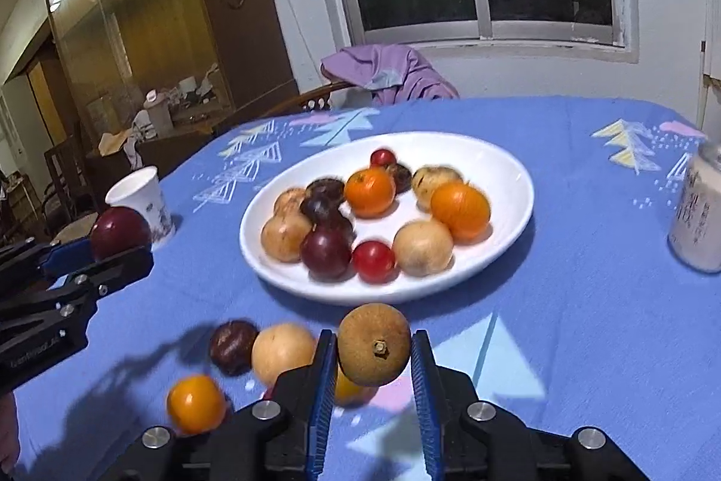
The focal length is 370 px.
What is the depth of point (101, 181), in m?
1.416
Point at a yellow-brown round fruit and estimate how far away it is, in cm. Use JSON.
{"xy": [374, 338], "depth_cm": 11.1}
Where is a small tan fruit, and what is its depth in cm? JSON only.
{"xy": [420, 244], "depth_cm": 24.9}
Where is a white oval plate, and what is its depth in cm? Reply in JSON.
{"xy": [484, 163], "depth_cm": 34.9}
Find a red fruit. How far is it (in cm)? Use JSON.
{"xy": [119, 230], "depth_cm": 16.9}
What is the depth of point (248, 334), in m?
0.231
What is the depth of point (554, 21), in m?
1.077
